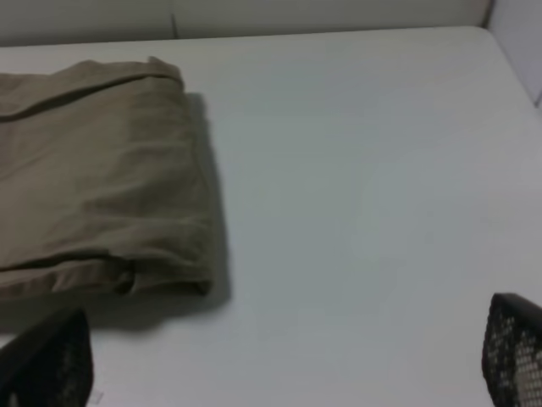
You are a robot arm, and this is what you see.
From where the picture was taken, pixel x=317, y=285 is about 16.5 inches away.
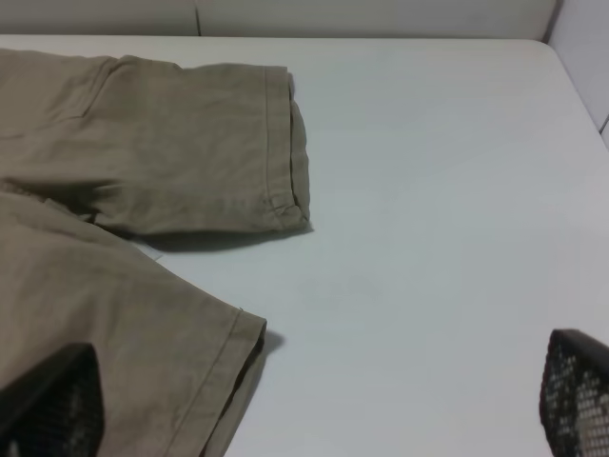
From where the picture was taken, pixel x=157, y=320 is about 15.2 inches away.
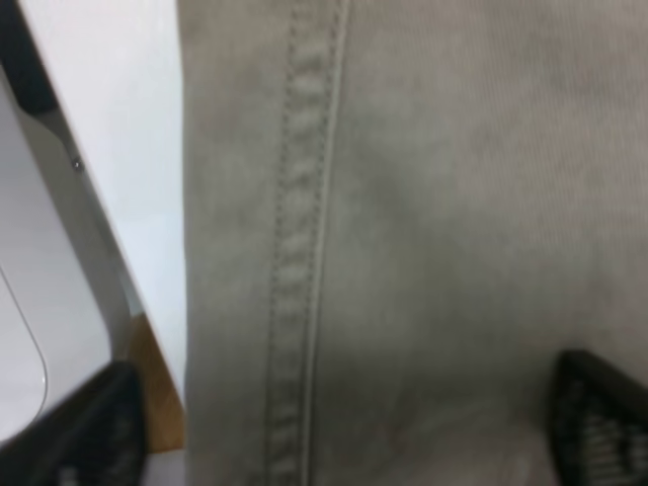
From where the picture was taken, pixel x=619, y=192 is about 4.2 inches away.
